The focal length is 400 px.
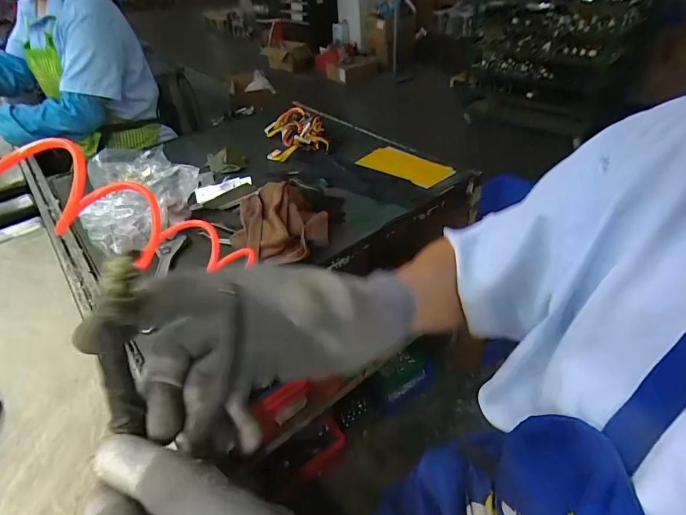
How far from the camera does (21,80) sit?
1315mm

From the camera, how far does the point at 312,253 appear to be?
0.71 metres

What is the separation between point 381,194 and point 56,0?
1.06 m

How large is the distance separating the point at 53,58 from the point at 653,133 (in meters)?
1.44

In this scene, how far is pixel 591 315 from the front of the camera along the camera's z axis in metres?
0.24

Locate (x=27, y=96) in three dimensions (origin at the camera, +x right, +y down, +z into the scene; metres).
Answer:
(-1.161, -0.593, 1.457)

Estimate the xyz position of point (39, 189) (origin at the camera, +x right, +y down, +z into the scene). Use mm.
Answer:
(-793, -179, 1036)

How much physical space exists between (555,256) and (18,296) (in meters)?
0.86

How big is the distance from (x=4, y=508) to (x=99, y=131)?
1176 millimetres

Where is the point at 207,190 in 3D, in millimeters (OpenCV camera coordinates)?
(-309, -152, 904)

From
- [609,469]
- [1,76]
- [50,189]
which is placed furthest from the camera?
[1,76]

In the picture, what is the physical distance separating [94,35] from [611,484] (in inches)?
56.24

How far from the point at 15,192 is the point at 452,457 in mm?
1283

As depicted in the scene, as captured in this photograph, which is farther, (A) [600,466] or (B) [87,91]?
(B) [87,91]

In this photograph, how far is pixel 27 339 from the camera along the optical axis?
2.093 ft

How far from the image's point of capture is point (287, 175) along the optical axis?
95.5 centimetres

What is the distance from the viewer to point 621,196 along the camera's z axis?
221 millimetres

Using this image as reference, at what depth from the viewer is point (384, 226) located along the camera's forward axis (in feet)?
2.55

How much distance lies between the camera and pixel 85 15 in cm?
109.7

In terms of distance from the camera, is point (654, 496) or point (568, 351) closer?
point (654, 496)

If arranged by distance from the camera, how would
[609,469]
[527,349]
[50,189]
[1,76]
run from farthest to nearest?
[1,76] → [50,189] → [527,349] → [609,469]

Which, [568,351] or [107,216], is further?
[107,216]

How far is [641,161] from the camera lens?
214 millimetres
